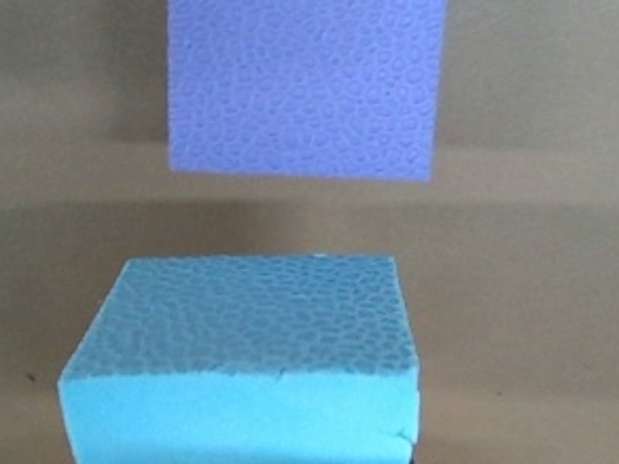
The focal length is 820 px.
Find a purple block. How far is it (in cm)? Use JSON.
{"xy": [308, 9], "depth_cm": 17.6}
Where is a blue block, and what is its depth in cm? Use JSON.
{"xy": [242, 390], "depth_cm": 13.0}
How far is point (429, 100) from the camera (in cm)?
18.3
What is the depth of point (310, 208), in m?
0.25
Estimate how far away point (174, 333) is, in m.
0.14
